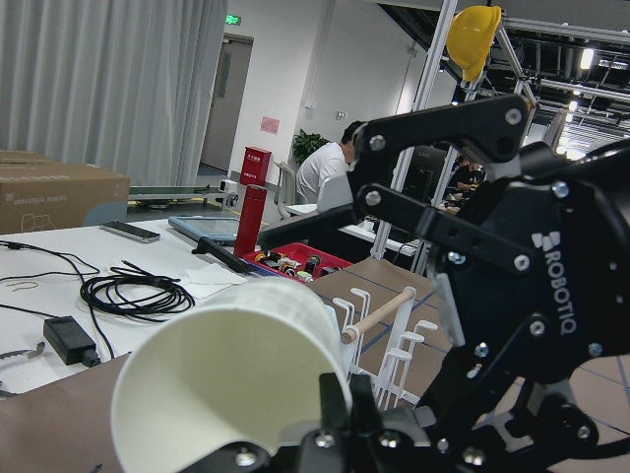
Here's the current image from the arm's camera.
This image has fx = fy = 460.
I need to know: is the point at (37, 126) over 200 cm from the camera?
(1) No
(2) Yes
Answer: (2) Yes
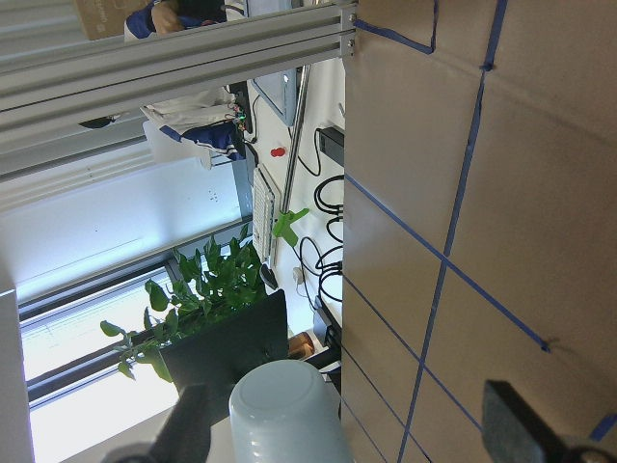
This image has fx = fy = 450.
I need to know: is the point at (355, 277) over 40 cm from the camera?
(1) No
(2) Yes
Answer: (2) Yes
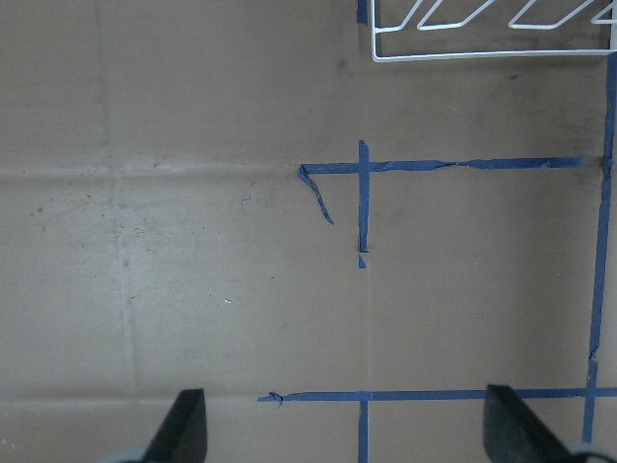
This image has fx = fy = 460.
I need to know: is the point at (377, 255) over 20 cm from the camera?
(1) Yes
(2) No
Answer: (1) Yes
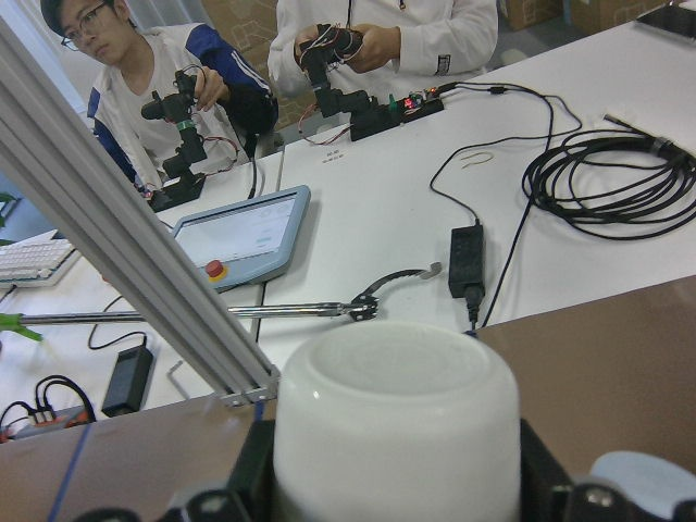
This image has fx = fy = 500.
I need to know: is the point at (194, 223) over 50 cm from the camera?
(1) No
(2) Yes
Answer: (2) Yes
